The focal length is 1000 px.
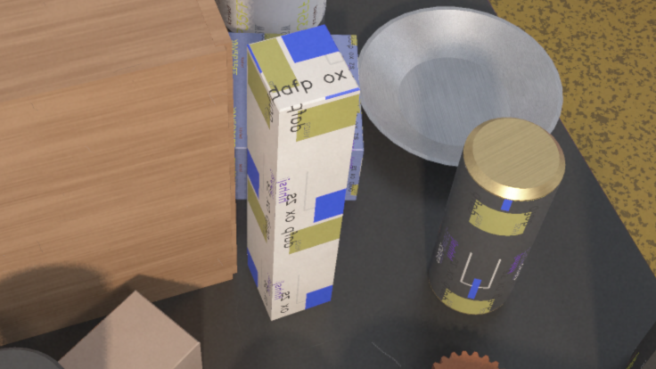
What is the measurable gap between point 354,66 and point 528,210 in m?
0.180

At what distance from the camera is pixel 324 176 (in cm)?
49.4

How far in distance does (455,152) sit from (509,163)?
0.517ft

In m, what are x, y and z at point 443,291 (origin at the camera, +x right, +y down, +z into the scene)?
(0.069, 0.065, 0.604)

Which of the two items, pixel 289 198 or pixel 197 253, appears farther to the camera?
pixel 197 253

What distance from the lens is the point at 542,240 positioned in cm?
64.8

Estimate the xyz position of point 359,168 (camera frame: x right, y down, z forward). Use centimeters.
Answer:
(2.0, -1.0, 62.5)

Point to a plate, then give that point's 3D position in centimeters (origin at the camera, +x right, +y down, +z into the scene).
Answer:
[454,79], at (9.0, -7.4, 71.5)

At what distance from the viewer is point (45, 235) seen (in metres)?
0.510

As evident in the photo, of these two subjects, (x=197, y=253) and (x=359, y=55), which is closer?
(x=197, y=253)

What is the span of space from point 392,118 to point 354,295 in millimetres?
135

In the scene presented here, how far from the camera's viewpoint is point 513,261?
562 mm

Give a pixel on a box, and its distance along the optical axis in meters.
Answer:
(297,165), 0.476 meters

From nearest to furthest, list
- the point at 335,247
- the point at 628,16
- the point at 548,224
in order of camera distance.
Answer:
the point at 335,247 < the point at 548,224 < the point at 628,16

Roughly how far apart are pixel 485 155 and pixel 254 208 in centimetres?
12.9

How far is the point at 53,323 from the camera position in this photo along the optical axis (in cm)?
58.4

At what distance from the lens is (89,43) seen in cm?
44.3

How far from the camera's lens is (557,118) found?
2.215 ft

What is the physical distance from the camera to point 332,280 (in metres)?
0.590

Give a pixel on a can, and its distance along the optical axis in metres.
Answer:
(494, 213), 0.519 metres
